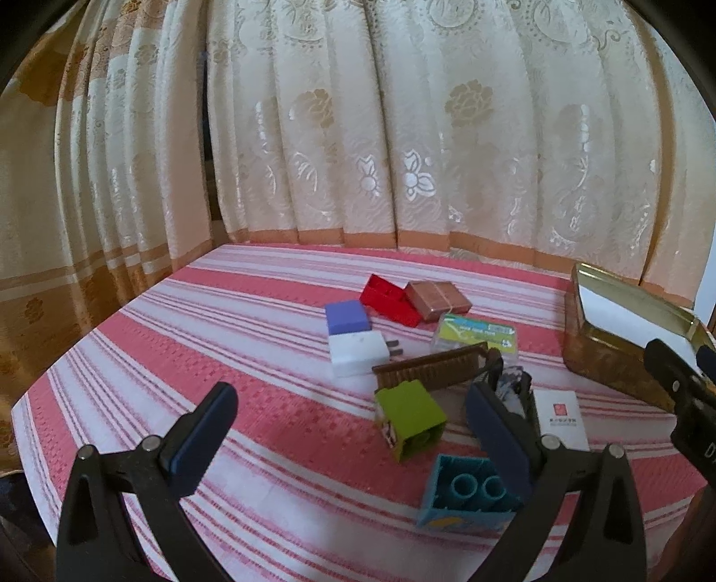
**Treating the image as a 2D array with row 0 at the bottom, is the purple-blue block located at (347, 315) in a higher-numbered row than the green block located at (410, 418)?
1) yes 2) no**
1

**If the teal brick located at (465, 492)'s image x-coordinate (increasing rightward) were mistakenly reported using the purple-blue block located at (347, 315)'s, would the value be too small or too large?
1) too small 2) too large**
1

**If the red brick located at (386, 297) and the teal brick located at (465, 492) swapped places, would the red brick located at (386, 297) look smaller to the camera afterward?
1) no 2) yes**
1

